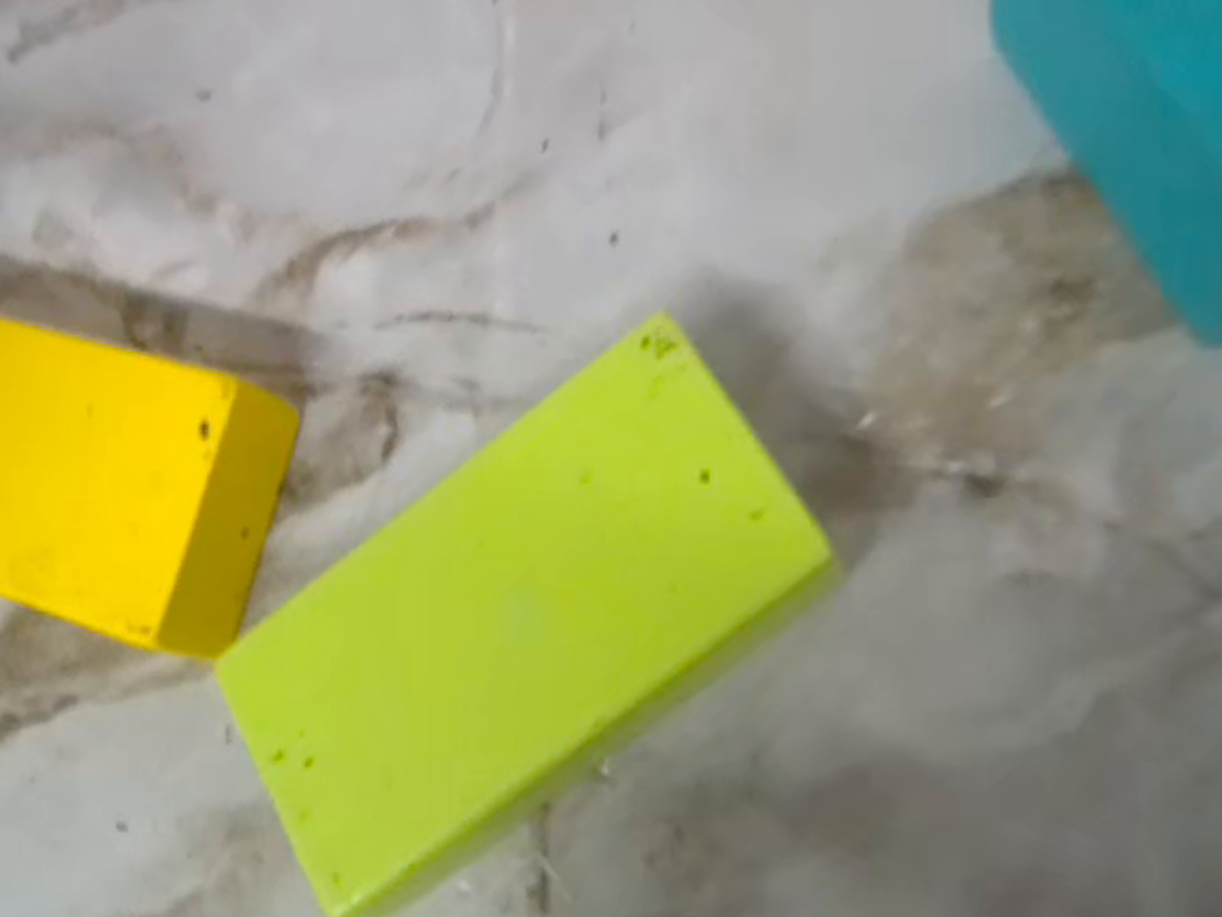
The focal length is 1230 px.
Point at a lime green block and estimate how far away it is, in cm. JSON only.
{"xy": [595, 564], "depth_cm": 12.0}
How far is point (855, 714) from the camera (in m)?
0.124
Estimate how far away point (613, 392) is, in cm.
12.4
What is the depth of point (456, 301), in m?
0.149
